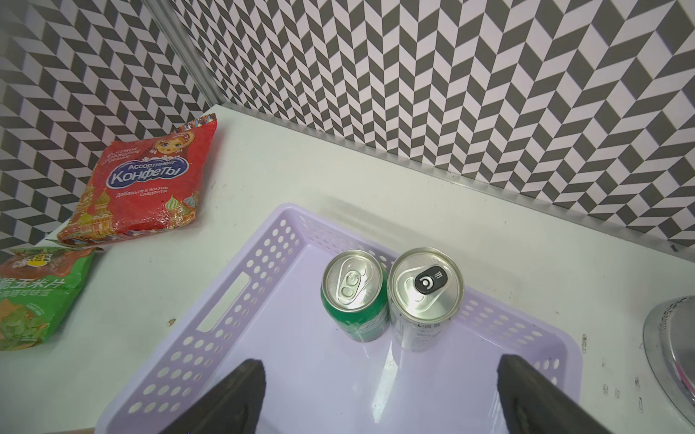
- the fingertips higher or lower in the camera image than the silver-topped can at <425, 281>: lower
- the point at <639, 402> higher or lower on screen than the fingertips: lower
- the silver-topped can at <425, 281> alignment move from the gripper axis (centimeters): 4.3 to the right, 2.8 down
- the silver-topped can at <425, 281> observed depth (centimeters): 18.3
